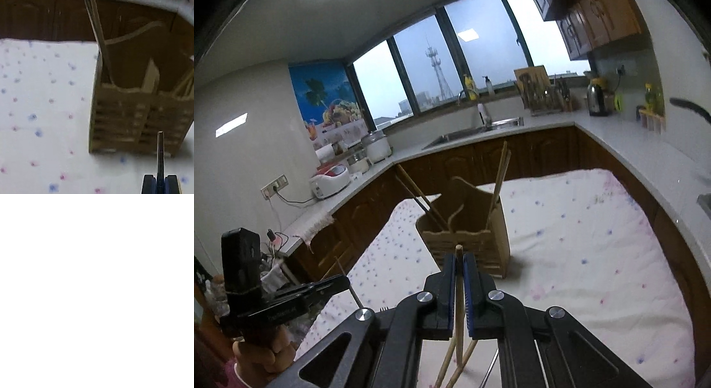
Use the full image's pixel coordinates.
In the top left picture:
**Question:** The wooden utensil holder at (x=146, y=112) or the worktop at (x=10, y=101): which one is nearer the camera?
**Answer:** The wooden utensil holder.

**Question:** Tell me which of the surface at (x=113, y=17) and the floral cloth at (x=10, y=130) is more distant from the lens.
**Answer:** The surface at (x=113, y=17).

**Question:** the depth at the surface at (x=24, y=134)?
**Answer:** 13.6 inches.

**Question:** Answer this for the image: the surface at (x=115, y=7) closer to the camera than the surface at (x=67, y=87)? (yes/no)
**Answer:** No.

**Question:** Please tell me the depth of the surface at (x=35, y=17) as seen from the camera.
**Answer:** 49.0 inches.

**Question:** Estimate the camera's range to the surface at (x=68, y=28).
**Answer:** 51.5 inches.

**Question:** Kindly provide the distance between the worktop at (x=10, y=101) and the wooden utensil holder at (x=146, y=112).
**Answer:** 10.2 inches.

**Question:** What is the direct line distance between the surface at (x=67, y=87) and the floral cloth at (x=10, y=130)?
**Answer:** 6.1 inches.

